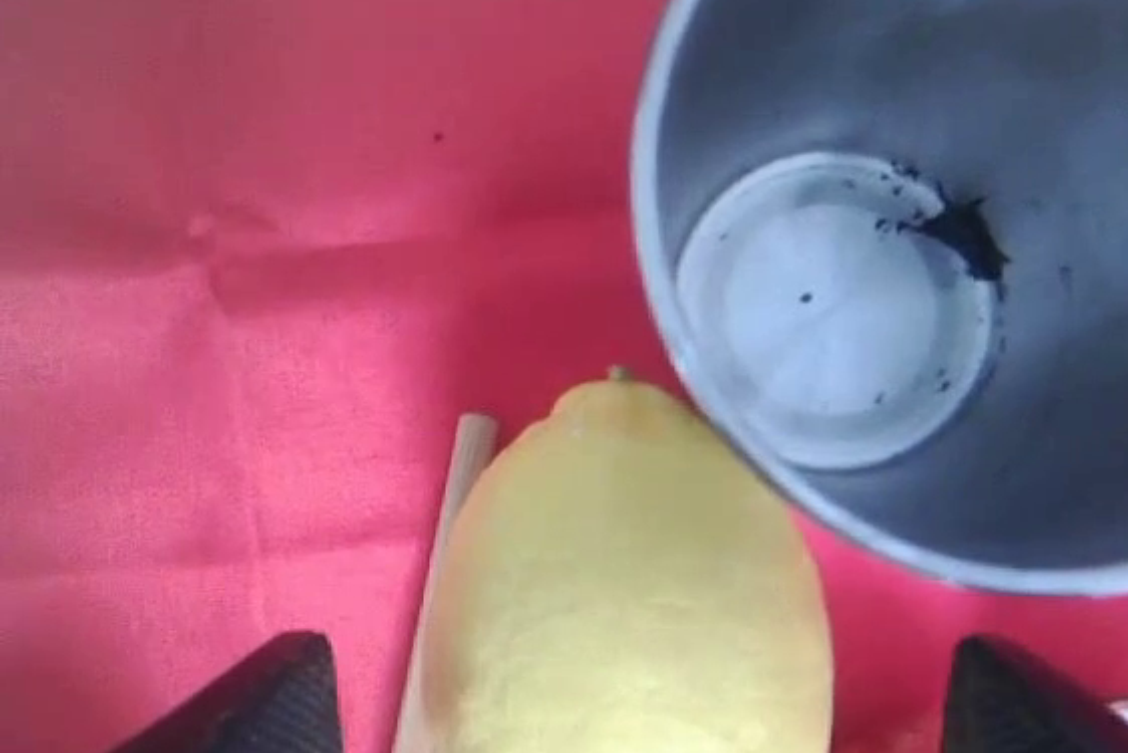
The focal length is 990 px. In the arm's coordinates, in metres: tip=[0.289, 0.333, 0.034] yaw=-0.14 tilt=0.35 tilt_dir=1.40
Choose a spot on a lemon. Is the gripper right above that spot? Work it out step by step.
Lemon: at (631, 667)
Going straight down, the gripper lands at: (651, 706)
Gap right in the image ~ -0.002 m
Gap up in the image ~ 0.007 m
Image right, in the arm's axes = (cos(yaw), sin(yaw)) = (cos(-0.14), sin(-0.14)) = (0.990, -0.140)
Image up, in the arm's axes = (-sin(yaw), cos(yaw)) = (0.140, 0.990)
Move = gap right * image right + gap up * image up = -0.002 * (0.990, -0.140) + 0.007 * (0.140, 0.990) = (-0.001, 0.007) m
Goal = tip + move = (0.289, 0.333) + (-0.001, 0.007) = (0.288, 0.340) m
Length of the move = sqrt((-0.001)**2 + 0.007**2) = 0.007 m
Lined up (within 0.02 m)? 0.007 < 0.02, so yes
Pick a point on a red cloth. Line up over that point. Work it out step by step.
Red cloth: at (314, 221)
Going straight down, the gripper lands at: (651, 706)
Gap right in the image ~ -0.055 m
Gap up in the image ~ 0.067 m
Image right, in the arm's axes = (cos(yaw), sin(yaw)) = (cos(-0.14), sin(-0.14)) = (0.990, -0.140)
Image up, in the arm's axes = (-sin(yaw), cos(yaw)) = (0.140, 0.990)
Move = gap right * image right + gap up * image up = -0.055 * (0.990, -0.140) + 0.067 * (0.140, 0.990) = (-0.045, 0.074) m
Goal = tip + move = (0.289, 0.333) + (-0.045, 0.074) = (0.244, 0.407) m
Length of the move = sqrt((-0.045)**2 + 0.074**2) = 0.087 m
Lined up to begin with (within 0.02 m)? 0.087 >= 0.02, so no
